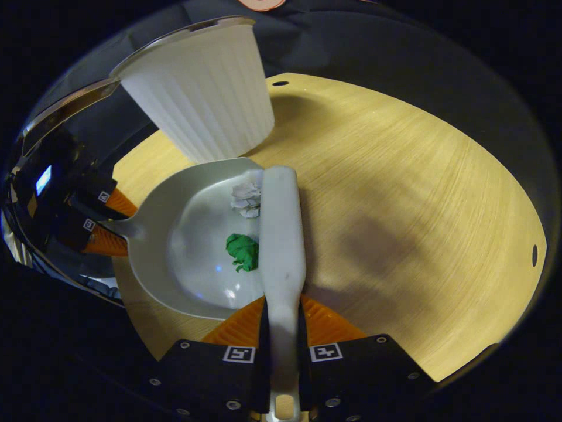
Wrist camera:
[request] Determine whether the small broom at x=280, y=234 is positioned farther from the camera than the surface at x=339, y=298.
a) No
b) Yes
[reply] a) No
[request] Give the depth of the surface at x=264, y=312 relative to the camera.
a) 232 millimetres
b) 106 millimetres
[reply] b) 106 millimetres
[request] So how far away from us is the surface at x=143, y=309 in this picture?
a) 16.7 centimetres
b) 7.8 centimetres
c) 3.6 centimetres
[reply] a) 16.7 centimetres
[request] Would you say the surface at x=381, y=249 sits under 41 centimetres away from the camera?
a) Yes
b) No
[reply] a) Yes
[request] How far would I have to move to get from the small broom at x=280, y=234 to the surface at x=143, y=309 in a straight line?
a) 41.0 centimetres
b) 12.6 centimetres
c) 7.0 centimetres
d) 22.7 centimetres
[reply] d) 22.7 centimetres
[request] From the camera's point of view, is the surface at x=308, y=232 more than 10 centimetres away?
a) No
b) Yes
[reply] b) Yes
